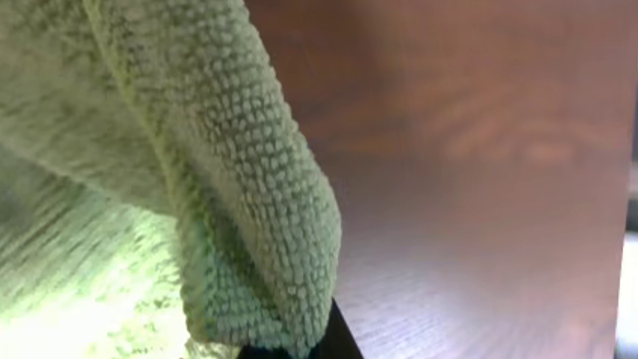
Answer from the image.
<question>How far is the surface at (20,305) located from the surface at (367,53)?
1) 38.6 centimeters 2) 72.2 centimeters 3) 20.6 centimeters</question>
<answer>3)</answer>
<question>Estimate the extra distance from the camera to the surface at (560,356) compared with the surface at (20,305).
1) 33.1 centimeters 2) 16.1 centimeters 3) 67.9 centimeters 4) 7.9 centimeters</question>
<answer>1)</answer>
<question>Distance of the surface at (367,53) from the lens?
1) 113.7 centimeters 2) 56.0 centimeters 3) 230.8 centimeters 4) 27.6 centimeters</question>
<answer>4)</answer>
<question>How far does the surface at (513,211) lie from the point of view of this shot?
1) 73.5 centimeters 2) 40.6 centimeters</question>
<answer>2)</answer>
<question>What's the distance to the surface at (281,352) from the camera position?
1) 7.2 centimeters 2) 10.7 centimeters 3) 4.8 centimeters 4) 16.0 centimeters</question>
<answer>1)</answer>
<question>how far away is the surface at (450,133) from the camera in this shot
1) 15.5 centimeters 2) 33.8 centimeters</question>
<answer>2)</answer>
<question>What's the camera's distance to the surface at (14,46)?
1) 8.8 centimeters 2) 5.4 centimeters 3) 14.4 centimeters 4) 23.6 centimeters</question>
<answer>3)</answer>
